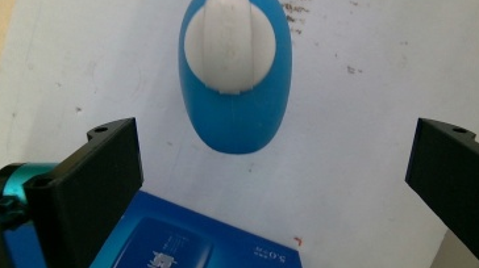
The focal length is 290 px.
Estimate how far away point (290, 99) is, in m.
0.289
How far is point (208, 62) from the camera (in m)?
0.096
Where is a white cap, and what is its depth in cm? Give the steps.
Pixel: (230, 40)
Edges: (198, 78), (261, 10)
Span in pixels = √((261 - 198)² + (78 - 10)²) = 93 px
Physical span ≈ 3.1 cm
Depth = focal length × physical span / span in pixels = 290 × 3.1 / 93 = 9.7 cm
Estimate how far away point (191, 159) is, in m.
0.298
